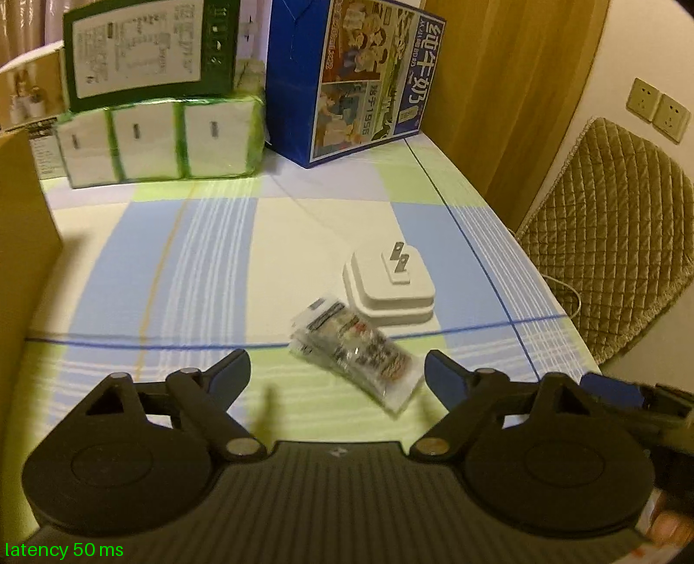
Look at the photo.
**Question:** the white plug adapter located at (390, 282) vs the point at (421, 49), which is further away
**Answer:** The point at (421, 49).

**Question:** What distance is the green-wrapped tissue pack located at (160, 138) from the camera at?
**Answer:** Around 11.4 inches.

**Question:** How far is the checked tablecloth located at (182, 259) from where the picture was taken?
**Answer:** Around 9.9 inches.

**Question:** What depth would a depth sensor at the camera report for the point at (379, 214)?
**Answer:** Around 13.3 inches.

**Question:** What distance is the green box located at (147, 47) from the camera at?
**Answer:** Around 8.6 inches.

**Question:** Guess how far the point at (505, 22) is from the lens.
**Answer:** Around 16.8 inches.

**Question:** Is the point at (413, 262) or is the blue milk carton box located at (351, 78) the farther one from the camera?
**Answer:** The blue milk carton box located at (351, 78).

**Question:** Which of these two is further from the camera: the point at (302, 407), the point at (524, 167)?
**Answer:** The point at (524, 167).

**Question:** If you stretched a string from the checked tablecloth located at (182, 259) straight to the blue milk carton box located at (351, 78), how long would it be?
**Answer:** Around 11.1 inches.

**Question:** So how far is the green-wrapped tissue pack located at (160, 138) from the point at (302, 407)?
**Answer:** Around 12.0 inches.

